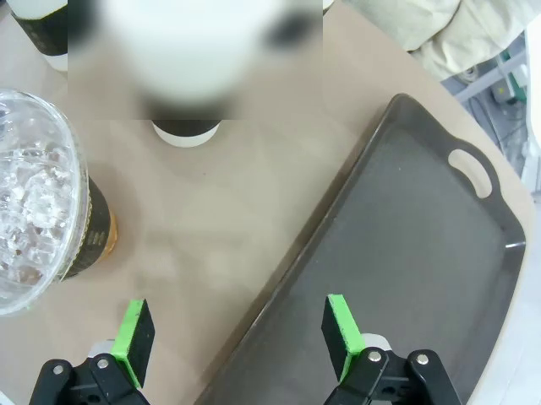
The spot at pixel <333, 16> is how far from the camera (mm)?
roughly 322 mm
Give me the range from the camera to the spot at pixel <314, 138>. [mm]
roughly 284 mm
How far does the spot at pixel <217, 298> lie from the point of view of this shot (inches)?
roughly 9.4 in
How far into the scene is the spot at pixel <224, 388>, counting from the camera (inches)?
roughly 8.8 in
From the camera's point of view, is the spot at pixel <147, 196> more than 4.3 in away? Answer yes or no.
yes
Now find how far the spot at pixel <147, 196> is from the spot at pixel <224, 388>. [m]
roughly 0.173 m
